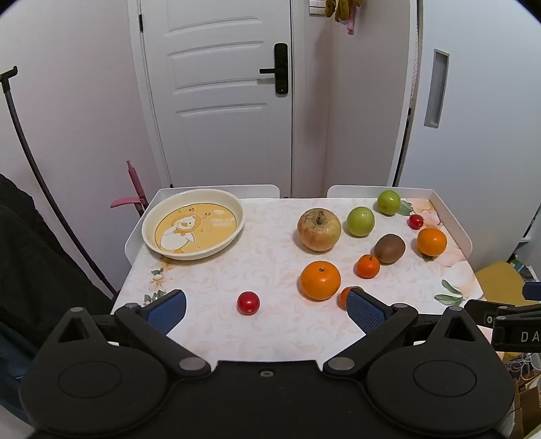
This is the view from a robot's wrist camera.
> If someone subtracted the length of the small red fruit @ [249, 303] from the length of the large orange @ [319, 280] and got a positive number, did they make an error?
no
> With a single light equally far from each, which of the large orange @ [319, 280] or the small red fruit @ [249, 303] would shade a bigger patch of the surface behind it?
the large orange
